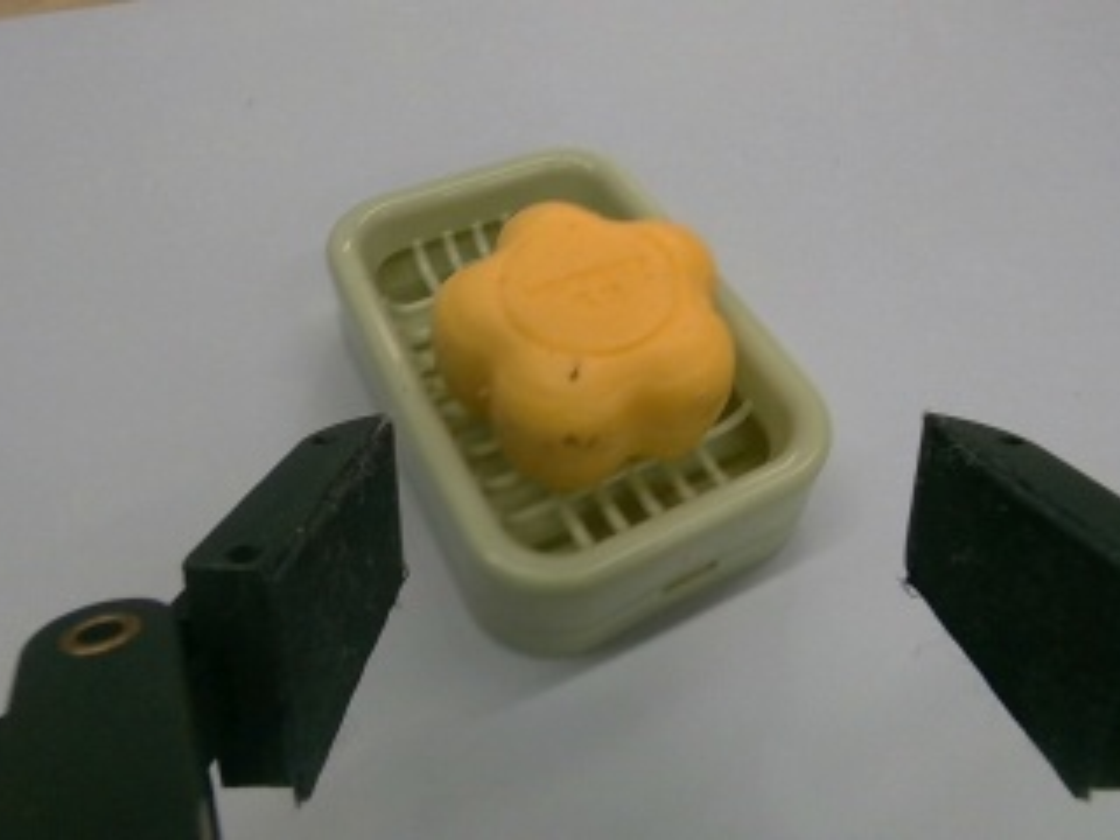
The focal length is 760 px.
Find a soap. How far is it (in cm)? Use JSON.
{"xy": [586, 334], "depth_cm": 14.8}
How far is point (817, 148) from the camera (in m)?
0.277
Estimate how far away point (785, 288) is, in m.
0.233
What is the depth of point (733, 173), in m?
0.266
